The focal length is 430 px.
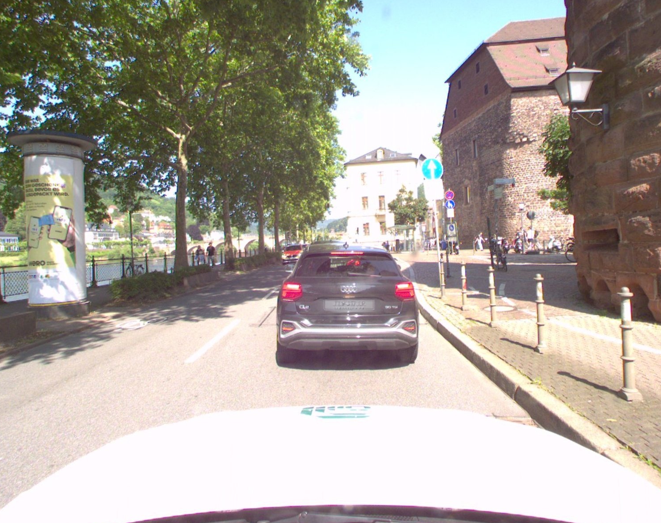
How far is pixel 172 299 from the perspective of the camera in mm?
13904

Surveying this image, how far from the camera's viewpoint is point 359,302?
523cm

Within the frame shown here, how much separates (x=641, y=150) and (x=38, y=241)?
38.6ft

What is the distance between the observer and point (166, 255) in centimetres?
2529

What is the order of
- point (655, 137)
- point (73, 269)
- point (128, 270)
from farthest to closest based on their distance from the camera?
1. point (128, 270)
2. point (73, 269)
3. point (655, 137)

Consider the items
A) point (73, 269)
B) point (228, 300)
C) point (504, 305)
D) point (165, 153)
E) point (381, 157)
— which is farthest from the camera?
point (381, 157)

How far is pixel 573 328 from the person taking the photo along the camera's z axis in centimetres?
599

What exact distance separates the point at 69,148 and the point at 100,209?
417 inches

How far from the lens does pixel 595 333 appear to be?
5691 mm

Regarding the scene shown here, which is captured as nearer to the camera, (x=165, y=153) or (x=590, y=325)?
(x=590, y=325)

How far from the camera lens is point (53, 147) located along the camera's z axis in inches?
388

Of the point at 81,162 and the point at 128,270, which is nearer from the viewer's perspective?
the point at 81,162

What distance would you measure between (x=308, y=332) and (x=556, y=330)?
348cm

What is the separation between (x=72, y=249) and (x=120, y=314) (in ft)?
6.28

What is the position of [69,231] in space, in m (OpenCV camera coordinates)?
(-6.19, -0.72, 10.14)

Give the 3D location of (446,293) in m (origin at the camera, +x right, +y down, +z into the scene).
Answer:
(2.76, 0.73, 10.28)

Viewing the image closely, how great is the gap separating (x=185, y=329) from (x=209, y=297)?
5434 millimetres

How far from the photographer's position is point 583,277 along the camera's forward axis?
7.86m

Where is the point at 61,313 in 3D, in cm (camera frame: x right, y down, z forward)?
(-625, 118, 1004)

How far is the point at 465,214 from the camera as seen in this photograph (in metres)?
49.1

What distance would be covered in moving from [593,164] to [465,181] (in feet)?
143

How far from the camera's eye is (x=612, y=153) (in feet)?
21.0
